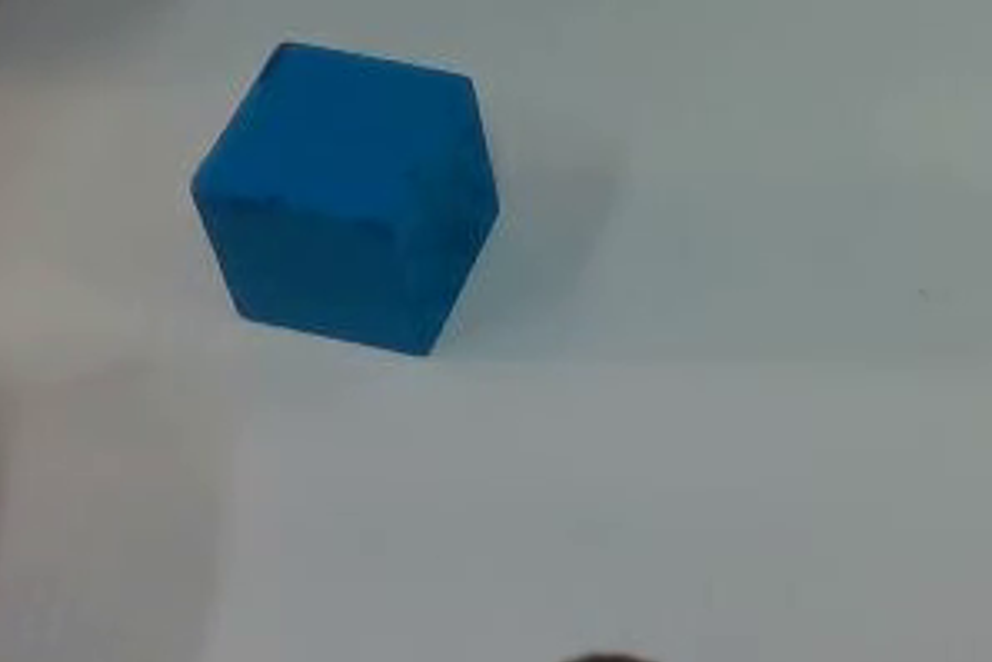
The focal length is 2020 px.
**Question:** Edge to edge, how wide is the blue cube near (344,194)?
**Answer:** 0.072 metres

**Question:** What's the camera's distance to the blue cube near (344,194)?
**Answer:** 0.449 metres

